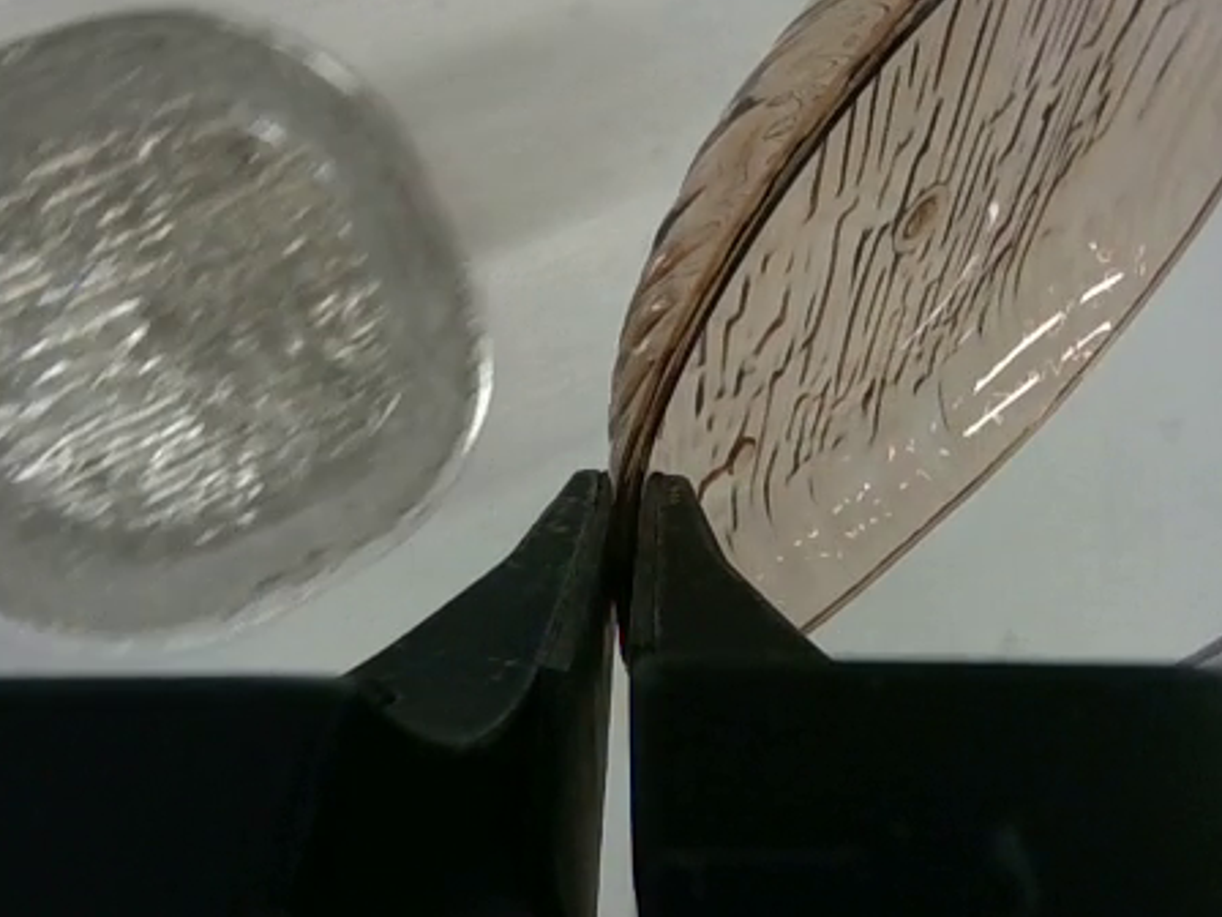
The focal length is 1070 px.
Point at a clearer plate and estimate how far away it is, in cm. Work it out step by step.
Pixel: (137, 356)
Edges: (24, 42), (234, 619)
Size in the image = sqrt((234 - 24)^2 + (619 - 42)^2) = 614 px
True size: about 15.6 cm
Depth = focal length * true size / size in the image = 1070 * 15.6 / 614 = 27.2 cm
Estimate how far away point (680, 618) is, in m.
0.092
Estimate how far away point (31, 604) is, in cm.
27.4
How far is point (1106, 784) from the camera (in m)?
0.032
